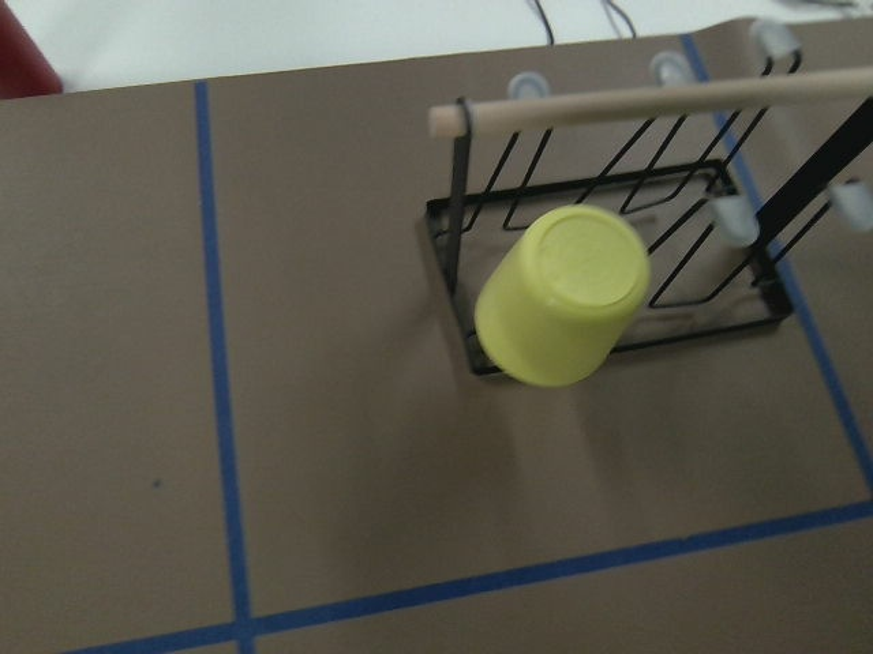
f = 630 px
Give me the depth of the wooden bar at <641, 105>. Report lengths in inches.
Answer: Looking through the camera, the wooden bar at <641, 105> is about 11.1 inches away.
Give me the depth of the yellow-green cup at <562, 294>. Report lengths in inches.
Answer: Looking through the camera, the yellow-green cup at <562, 294> is about 10.6 inches away.
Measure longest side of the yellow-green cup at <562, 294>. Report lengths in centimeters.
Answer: Measured along its longest side, the yellow-green cup at <562, 294> is about 9.7 centimeters.
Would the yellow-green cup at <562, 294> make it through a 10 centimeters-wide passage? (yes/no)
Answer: Yes
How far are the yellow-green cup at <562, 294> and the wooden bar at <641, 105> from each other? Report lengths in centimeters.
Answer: The segment joining the yellow-green cup at <562, 294> and the wooden bar at <641, 105> has a length of 9.4 centimeters.
